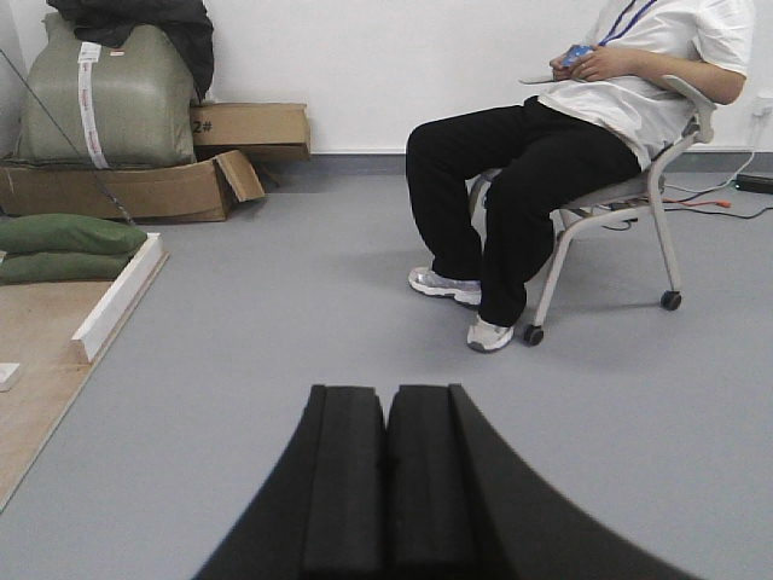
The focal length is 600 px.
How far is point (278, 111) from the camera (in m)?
2.536
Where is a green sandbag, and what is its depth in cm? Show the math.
Pixel: (44, 232)
Edge pixels: (73, 214), (73, 250)
Apparent size = 250 − 214 = 36 px
Physical size ≈ 12.1 cm
Distance = focal length × physical size ÷ apparent size = 600 × 12.1 ÷ 36 = 201.7 cm
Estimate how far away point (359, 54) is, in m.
2.623
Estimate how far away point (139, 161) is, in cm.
225.2
